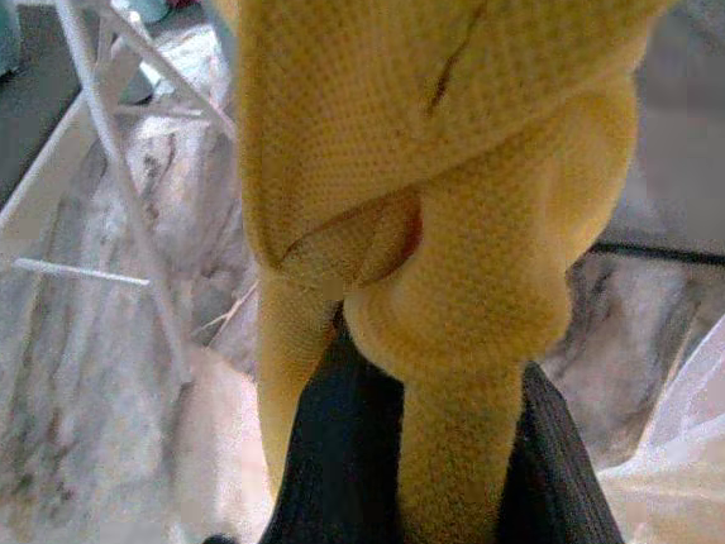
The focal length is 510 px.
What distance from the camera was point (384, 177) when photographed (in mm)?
57

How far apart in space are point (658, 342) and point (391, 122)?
2.632 feet

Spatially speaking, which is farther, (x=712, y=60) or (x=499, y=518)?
(x=712, y=60)

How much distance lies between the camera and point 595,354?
2.407ft

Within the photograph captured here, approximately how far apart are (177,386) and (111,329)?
6.56 inches

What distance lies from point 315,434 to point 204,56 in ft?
3.85

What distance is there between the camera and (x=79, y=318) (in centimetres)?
88.4

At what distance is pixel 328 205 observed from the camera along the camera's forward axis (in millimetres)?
63

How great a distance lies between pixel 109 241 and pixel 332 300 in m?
0.98

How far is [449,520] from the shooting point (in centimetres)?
5.8

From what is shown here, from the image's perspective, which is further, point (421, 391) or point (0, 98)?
point (0, 98)

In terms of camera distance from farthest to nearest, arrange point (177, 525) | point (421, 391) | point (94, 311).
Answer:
point (94, 311), point (177, 525), point (421, 391)

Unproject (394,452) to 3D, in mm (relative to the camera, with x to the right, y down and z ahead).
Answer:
(4, 22, 62)

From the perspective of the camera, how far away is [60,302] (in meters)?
0.90

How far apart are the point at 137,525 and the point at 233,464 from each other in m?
0.16

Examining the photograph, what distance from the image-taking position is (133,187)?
0.60 meters

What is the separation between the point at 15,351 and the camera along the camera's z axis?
0.88 metres

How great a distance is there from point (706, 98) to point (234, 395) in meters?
0.94

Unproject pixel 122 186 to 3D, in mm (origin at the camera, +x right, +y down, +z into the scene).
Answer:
(-281, -100, 590)

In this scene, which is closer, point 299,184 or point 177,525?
point 299,184

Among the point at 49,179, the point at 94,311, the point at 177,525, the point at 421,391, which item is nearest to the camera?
the point at 421,391

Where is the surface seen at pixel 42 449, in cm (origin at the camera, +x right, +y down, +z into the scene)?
(-50.2, 27.8, 80.6)

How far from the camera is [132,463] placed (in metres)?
0.78
